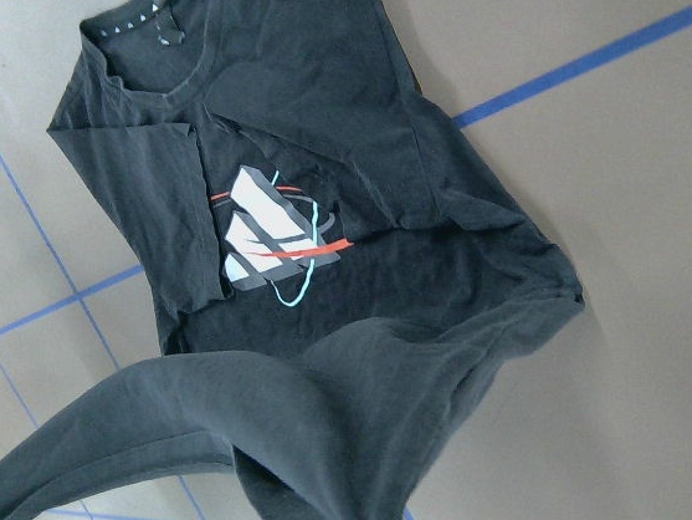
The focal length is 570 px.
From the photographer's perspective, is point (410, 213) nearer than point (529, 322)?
No

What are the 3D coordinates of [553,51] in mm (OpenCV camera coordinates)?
(130, -130, 365)

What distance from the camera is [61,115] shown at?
2.109 ft

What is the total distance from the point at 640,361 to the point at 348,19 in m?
0.319

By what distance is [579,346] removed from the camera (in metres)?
0.431

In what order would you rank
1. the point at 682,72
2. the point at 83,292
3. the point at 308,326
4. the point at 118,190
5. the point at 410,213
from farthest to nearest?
1. the point at 83,292
2. the point at 118,190
3. the point at 308,326
4. the point at 410,213
5. the point at 682,72

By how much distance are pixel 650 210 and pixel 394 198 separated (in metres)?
0.169

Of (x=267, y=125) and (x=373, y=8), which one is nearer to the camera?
(x=373, y=8)

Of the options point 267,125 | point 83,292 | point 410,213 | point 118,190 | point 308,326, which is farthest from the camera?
point 83,292

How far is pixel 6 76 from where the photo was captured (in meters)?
0.686

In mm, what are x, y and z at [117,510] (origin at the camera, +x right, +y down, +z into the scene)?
(-416, 456, 1030)

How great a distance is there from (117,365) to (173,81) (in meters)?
0.457

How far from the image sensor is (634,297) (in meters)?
0.396

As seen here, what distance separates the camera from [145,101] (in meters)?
0.563

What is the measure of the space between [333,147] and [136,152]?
0.896 ft

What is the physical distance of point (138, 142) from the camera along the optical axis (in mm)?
597

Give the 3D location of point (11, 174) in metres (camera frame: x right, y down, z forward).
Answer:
(-0.451, -0.115, 0.768)

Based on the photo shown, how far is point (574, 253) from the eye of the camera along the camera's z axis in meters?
0.404

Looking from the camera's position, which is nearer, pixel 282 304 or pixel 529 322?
pixel 529 322

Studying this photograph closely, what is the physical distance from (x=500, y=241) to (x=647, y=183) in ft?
0.336

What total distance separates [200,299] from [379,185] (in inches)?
11.82

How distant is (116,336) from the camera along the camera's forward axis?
2.580 feet

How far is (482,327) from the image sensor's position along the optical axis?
1.109ft
